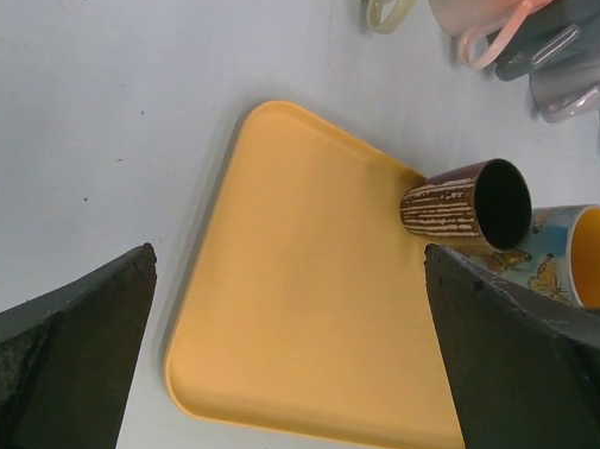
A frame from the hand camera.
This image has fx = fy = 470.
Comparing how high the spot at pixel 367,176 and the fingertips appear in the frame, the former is higher.
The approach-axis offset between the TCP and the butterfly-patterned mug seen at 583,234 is 13.5 centimeters.
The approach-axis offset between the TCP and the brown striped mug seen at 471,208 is 11.7 centimeters.
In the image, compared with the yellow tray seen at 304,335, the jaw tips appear higher.
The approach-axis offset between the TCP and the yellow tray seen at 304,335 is 5.6 centimeters.
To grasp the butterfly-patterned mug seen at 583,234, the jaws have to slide right.
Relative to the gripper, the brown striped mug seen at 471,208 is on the right.
